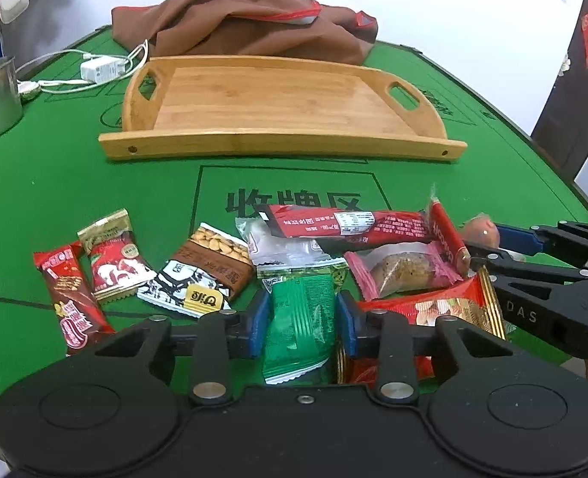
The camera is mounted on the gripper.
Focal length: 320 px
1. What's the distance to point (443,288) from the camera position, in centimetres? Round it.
19
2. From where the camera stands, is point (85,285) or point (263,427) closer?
point (263,427)
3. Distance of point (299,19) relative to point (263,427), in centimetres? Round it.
51
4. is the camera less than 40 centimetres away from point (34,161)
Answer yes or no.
yes
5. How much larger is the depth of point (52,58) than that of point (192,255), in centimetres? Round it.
27
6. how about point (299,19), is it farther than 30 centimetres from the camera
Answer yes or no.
yes
